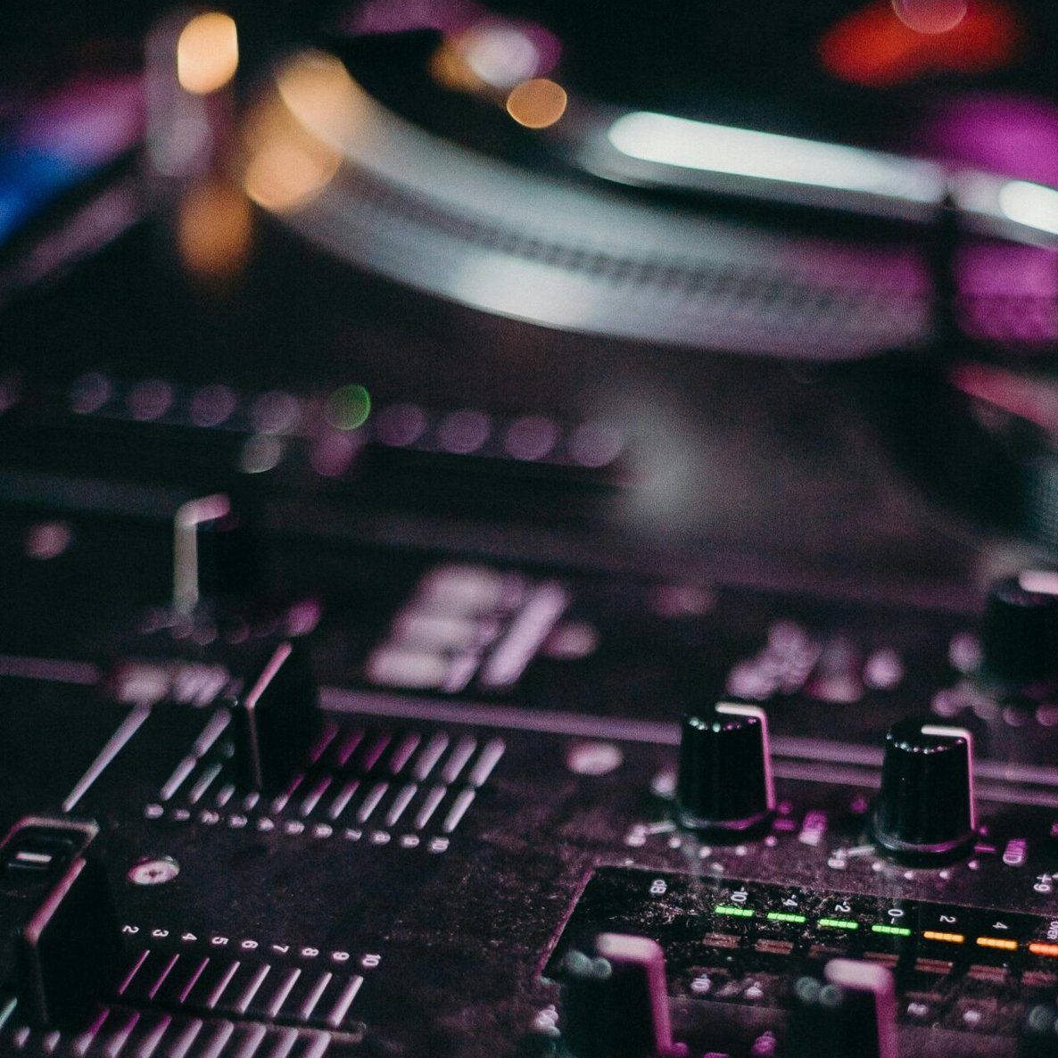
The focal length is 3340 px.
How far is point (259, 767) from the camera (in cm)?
51.6
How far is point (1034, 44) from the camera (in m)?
0.74
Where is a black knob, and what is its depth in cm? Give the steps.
Location: (276, 720)
Opposite edges: (261, 788), (293, 640)
Size in the image = √((293 - 261)² + (788 - 640)²) = 151 px
Physical size ≈ 2.3 cm
Distance from the camera = focal length × physical size / size in the image = 3340 × 2.3 / 151 = 50.9 cm
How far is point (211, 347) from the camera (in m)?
0.66
